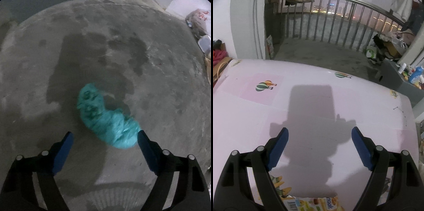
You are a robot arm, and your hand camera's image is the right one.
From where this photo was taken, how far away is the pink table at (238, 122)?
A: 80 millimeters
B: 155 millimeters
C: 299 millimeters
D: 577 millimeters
B: 155 millimeters
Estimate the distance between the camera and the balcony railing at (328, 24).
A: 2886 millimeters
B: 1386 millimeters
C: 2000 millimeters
B: 1386 millimeters
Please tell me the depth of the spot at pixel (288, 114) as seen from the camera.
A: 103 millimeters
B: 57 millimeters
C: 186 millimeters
C: 186 millimeters
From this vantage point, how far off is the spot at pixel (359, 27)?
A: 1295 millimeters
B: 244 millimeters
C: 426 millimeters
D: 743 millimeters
A: 1295 millimeters
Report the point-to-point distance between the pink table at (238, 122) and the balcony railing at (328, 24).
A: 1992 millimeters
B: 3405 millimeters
A: 1992 millimeters
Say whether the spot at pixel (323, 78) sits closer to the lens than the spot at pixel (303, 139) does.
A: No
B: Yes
A: No
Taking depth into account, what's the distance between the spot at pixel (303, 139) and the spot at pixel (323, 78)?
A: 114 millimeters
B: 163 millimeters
B: 163 millimeters
